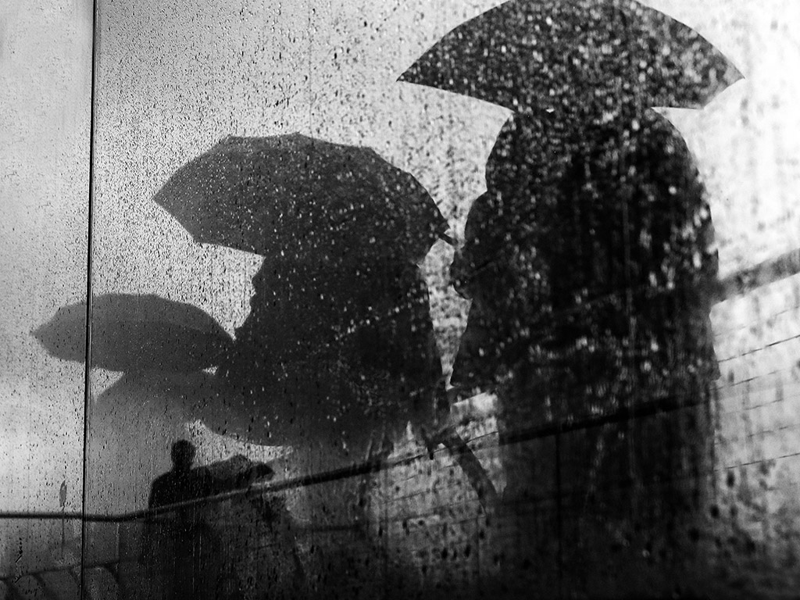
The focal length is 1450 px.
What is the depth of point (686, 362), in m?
3.749
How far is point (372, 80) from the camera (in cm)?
485.6
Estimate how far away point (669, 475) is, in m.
3.728
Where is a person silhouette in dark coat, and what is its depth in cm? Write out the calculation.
Location: (595, 305)
Endpoints: (573, 119), (621, 516)
Apparent span = sqrt((621 - 573)**2 + (516 - 119)**2) = 400 px
Actual span ~ 109.1 cm
Distance from the camera = focal length * actual span / apparent span = 1450 * 109.1 / 400 = 395.5 cm
